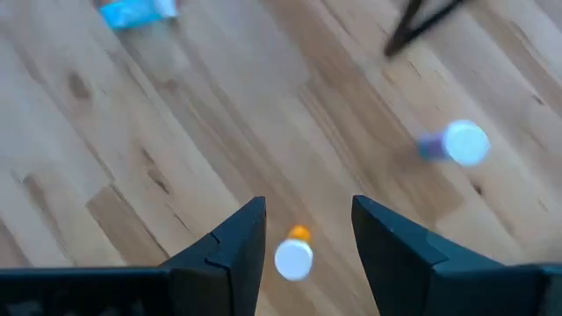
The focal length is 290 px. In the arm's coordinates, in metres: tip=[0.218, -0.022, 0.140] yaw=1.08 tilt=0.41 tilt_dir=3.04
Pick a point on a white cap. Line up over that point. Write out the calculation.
White cap: pixel (293, 253)
Where the gripper would land: (325, 183)
Error right in the image ≈ -0.020 m
Error up in the image ≈ -0.046 m
Image right, in the arm's axes = (cos(yaw), sin(yaw)) = (cos(1.08), sin(1.08)) = (0.471, 0.882)
Image up, in the arm's axes = (-sin(yaw), cos(yaw)) = (-0.882, 0.471)
Move = error right × image right + error up × image up = -0.020 × (0.471, 0.882) + (-0.046) × (-0.882, 0.471) = (0.031, -0.039) m
Target = tip + move = (0.218, -0.022) + (0.031, -0.039) = (0.249, -0.061) m
Length of the move = √(0.031² + (-0.039)²) = 0.050 m
Lined up already (within 0.02 m)? 0.050 ≥ 0.02, so no
